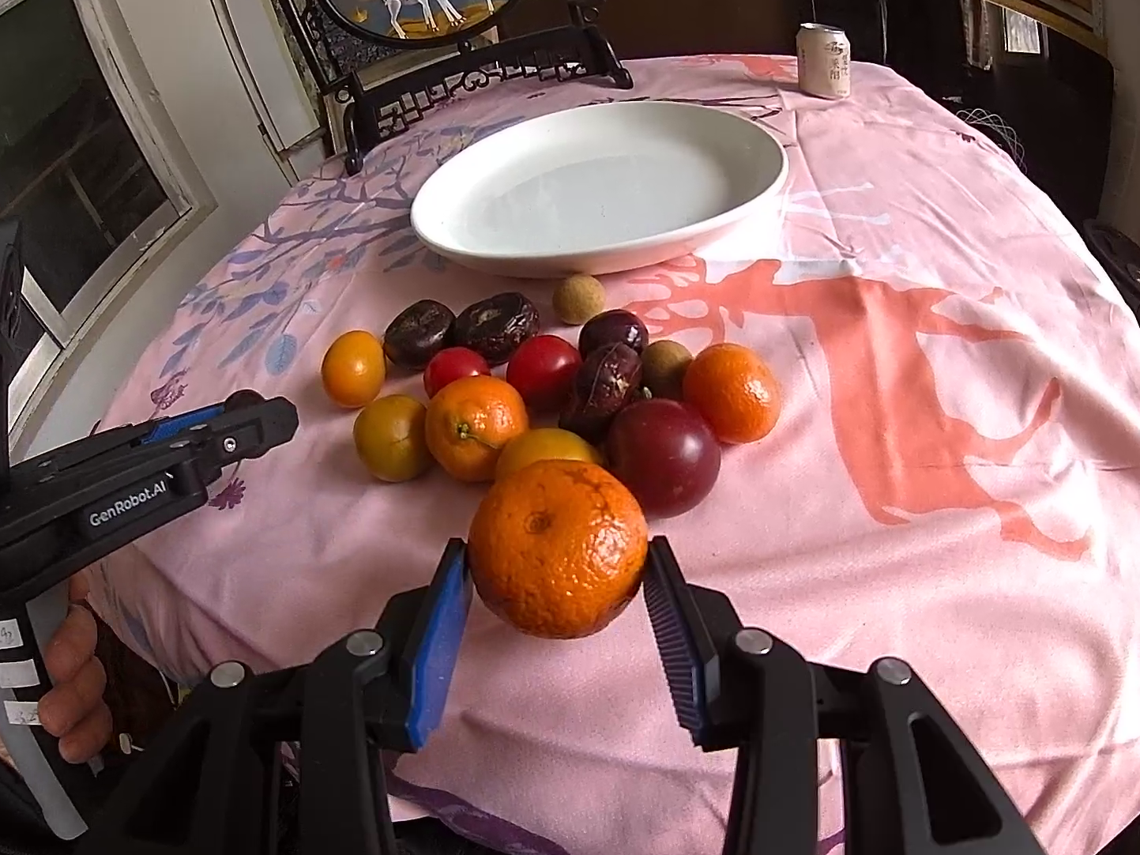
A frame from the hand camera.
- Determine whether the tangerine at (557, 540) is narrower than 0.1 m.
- Yes.
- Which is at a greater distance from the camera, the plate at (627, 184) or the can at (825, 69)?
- The can.
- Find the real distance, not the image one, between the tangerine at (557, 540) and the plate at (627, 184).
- ~0.289 m.
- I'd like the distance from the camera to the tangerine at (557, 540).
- ~0.103 m.
